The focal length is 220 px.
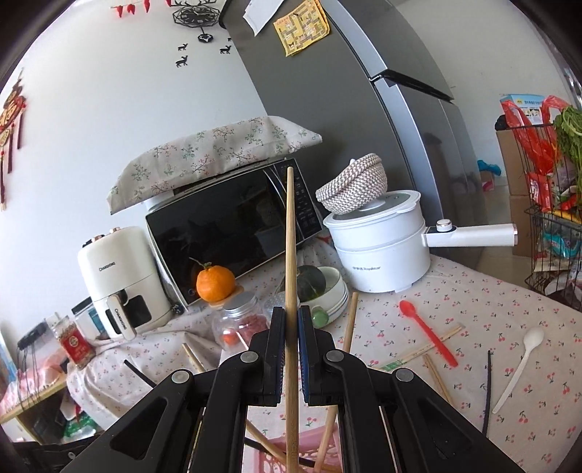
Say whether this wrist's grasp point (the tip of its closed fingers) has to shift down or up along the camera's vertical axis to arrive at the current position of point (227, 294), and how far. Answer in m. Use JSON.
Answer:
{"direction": "down", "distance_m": 0.039}

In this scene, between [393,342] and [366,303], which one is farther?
[366,303]

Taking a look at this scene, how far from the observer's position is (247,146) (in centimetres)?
52.6

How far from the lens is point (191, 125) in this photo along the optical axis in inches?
29.12

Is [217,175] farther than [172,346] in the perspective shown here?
Yes

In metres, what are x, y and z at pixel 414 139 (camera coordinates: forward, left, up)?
(0.462, -0.317, 0.303)

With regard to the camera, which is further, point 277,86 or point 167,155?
point 277,86

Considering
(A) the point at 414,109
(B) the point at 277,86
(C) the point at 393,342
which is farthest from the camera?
(B) the point at 277,86

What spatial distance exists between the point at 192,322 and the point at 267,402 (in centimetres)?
52.9

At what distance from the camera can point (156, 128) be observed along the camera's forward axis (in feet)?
2.20

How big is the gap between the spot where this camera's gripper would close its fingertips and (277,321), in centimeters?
2.5

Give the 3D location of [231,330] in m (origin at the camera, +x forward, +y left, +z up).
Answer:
(0.442, 0.129, -0.157)

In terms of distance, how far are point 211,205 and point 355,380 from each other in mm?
521

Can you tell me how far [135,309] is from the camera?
461mm

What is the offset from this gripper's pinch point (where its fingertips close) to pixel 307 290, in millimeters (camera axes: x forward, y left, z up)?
(304, -27, -31)

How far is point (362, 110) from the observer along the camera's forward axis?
1.758ft

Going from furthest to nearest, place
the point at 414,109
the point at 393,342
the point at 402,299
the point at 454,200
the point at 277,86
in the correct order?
1. the point at 277,86
2. the point at 454,200
3. the point at 414,109
4. the point at 402,299
5. the point at 393,342

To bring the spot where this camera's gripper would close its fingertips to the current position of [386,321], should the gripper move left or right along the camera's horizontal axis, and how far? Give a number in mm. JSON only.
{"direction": "right", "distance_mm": 173}

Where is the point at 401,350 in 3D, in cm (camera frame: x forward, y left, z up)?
(29.7, -16.9, -14.7)

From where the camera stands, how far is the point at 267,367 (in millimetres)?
74

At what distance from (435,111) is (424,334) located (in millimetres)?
728

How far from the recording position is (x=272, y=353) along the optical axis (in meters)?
0.08

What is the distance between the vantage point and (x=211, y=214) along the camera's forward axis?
0.51 meters

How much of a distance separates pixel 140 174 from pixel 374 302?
58.2 cm

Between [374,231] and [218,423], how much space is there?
39.8 cm

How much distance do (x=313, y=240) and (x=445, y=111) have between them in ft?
2.57

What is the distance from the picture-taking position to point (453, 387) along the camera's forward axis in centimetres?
19.1
